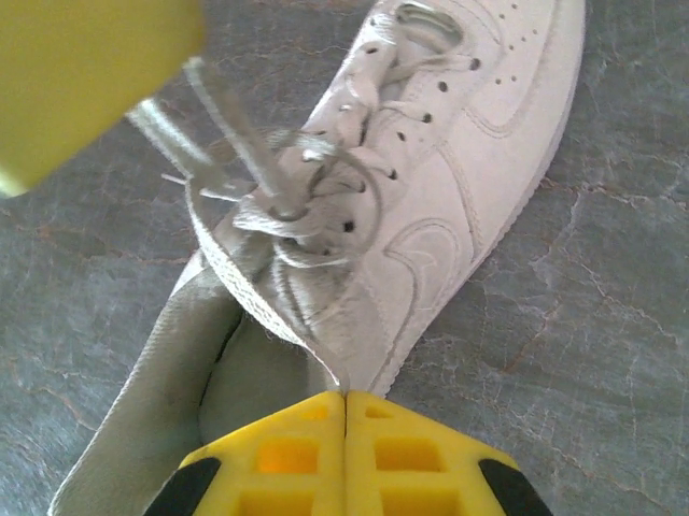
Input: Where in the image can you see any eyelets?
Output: (349, 227)
